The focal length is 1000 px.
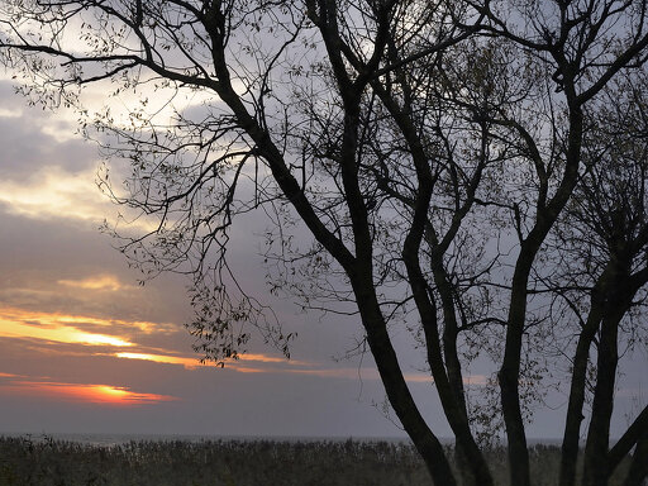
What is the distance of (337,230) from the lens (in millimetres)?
13975

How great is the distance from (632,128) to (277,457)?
19.0 metres

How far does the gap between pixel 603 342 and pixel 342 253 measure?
458 centimetres

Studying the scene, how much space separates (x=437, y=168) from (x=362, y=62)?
82.1 inches

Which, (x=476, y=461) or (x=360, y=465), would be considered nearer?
(x=476, y=461)

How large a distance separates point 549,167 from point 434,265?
2.29 m

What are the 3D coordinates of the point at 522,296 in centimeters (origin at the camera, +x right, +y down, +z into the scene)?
(288, 77, 1531)

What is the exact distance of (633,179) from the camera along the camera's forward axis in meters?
15.4

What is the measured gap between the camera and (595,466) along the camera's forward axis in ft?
48.3

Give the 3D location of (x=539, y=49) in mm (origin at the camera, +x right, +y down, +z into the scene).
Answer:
(3229, -2934, 15511)

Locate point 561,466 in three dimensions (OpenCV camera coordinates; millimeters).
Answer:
(3550, 3367, 15952)

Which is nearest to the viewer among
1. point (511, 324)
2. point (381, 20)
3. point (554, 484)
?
point (381, 20)

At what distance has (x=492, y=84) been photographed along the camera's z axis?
49.5 feet

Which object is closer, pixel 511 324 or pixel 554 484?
pixel 511 324

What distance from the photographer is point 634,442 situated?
15.3 metres

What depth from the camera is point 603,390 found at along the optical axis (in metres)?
15.2

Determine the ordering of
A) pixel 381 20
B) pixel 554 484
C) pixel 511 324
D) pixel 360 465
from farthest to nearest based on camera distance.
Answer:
pixel 360 465 → pixel 554 484 → pixel 511 324 → pixel 381 20

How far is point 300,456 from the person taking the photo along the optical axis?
3170 centimetres

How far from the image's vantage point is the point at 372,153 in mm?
14343

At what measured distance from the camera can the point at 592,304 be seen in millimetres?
15819

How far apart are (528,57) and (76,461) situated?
18.8 metres

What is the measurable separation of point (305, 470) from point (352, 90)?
1716 centimetres
